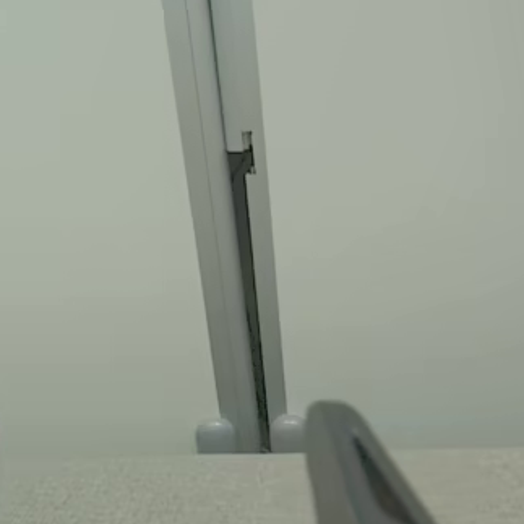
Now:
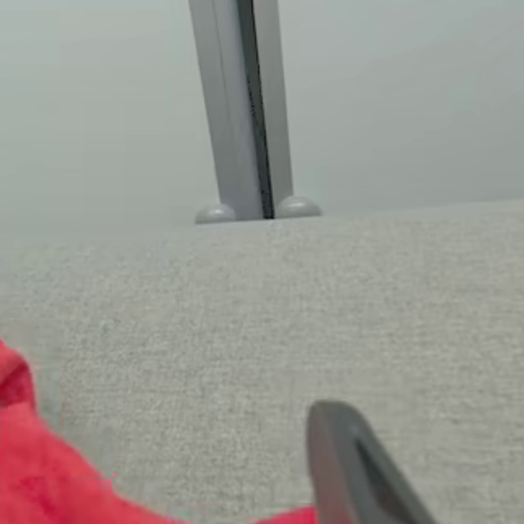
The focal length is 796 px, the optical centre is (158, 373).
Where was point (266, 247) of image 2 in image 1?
[259, 488]
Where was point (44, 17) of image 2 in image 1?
[69, 252]
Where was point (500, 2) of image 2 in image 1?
[467, 261]
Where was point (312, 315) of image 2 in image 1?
out of view
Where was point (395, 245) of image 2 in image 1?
hidden
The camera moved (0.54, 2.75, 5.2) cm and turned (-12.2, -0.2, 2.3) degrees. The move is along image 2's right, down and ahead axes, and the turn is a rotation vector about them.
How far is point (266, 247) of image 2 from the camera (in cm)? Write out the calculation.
Same point in image 1: (259, 488)
Lens distortion: small
Corrected for the turn = (259, 488) rotated by (12.2, 0.2, -2.3) degrees = (262, 314)
Disparity in y = 314 − 247 = 67 px
Pixels from centre = 314 − 373 = -59 px
Depth = (focal length × move down − pixels from centre × move ahead) / disparity = (796 × 2.75 − (-59) × 5.2) / 67 = (2189 − (-306.8)) / 67 = 2495.8 / 67 = 37.3 cm
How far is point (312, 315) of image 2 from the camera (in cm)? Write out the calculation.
Same point in image 1: out of view, so can't triangulate
Estimated depth ≈ 30.5 cm
